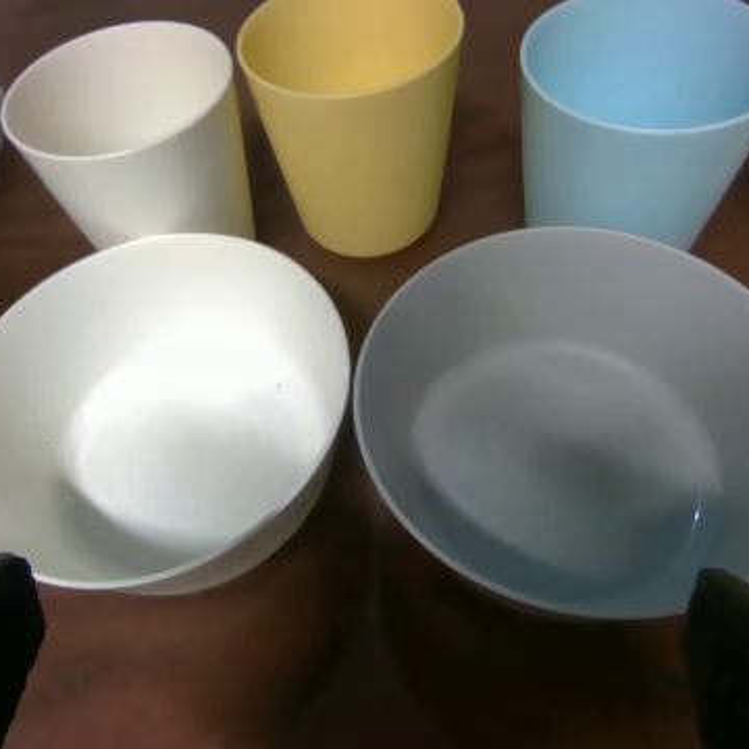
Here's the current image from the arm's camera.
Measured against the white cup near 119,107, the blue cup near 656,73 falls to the right in the image.
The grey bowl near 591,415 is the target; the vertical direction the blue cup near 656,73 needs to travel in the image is down.
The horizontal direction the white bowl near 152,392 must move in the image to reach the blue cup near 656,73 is right.
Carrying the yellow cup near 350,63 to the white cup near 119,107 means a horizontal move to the left in the frame.
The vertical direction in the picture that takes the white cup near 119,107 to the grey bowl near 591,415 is down.
